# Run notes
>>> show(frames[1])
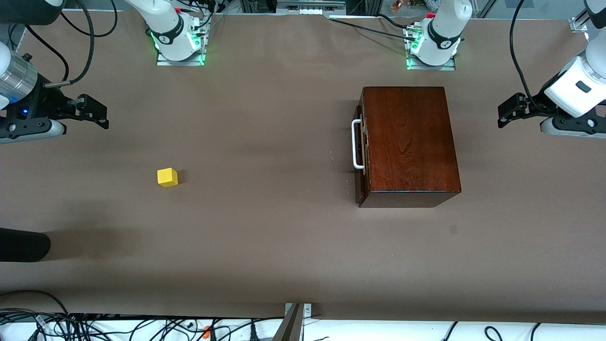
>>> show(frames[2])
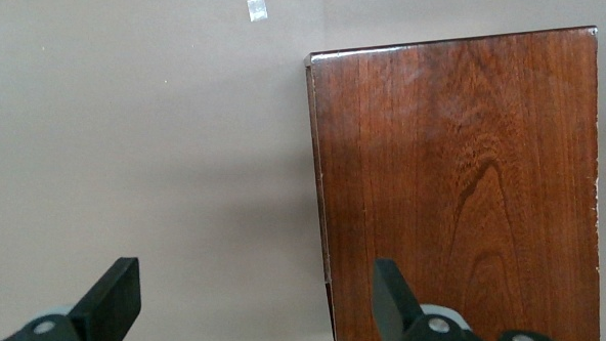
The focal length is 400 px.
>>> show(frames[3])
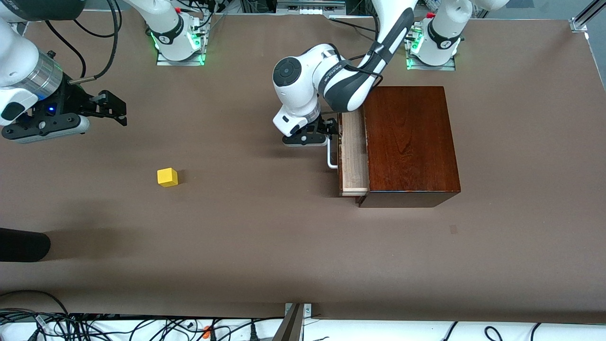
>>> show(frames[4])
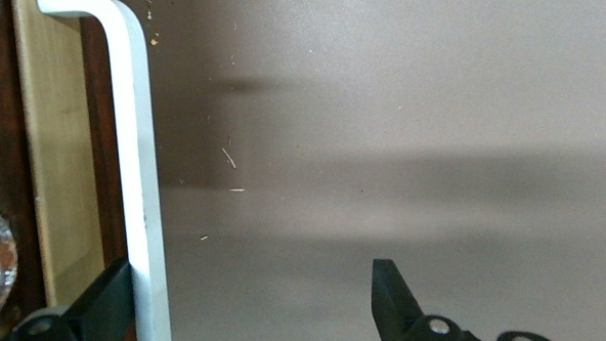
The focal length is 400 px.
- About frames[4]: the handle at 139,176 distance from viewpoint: 133 mm
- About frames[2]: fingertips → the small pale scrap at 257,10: 448 mm
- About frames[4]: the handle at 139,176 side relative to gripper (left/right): Left
